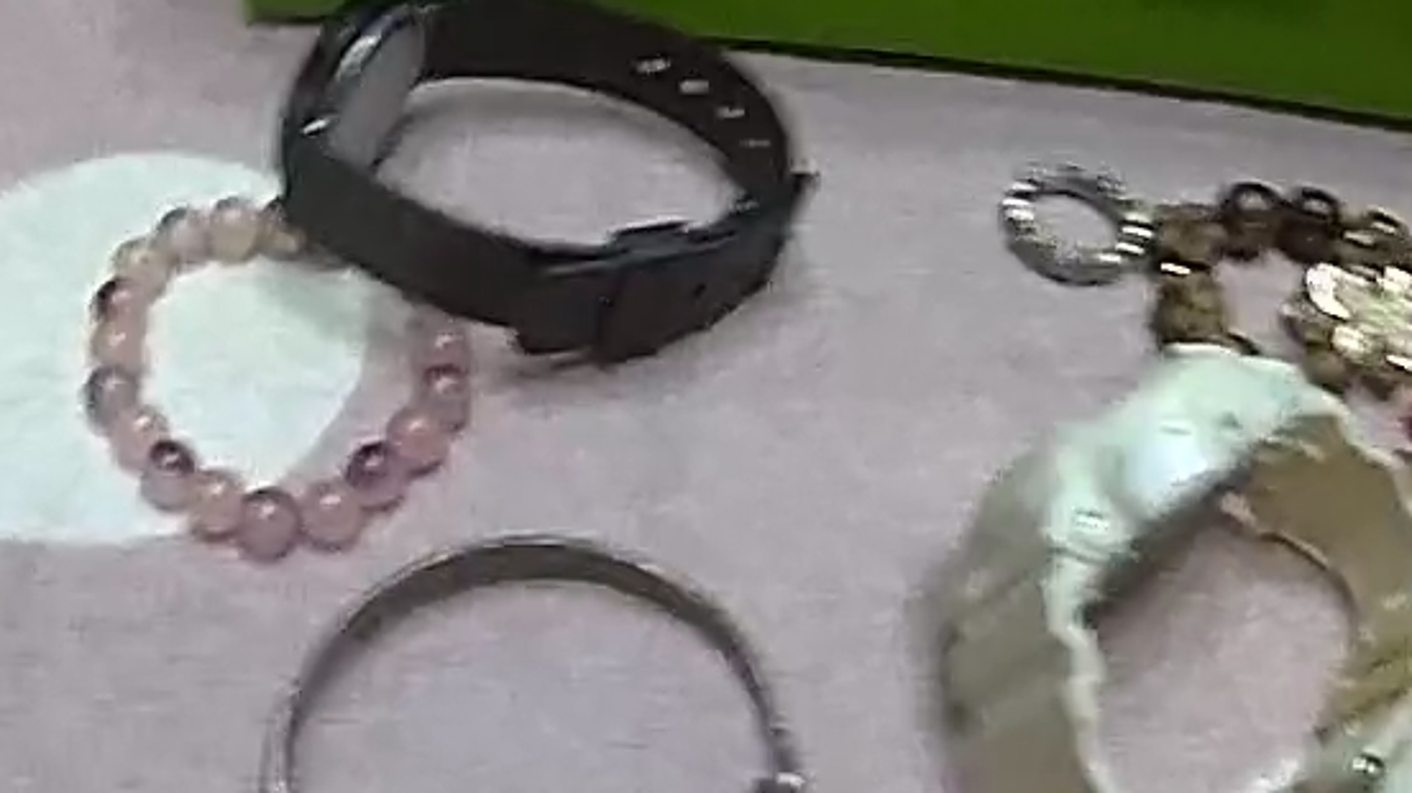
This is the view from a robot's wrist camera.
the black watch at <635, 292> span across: 69 millimetres
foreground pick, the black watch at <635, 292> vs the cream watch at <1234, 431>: the cream watch
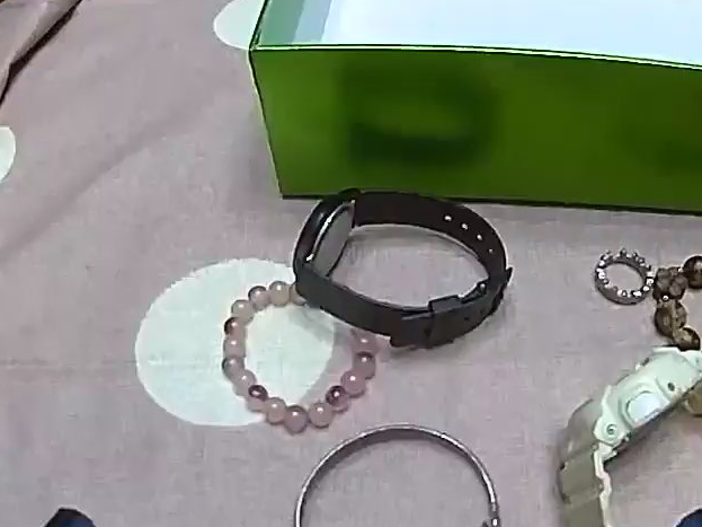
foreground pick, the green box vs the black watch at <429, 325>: the black watch
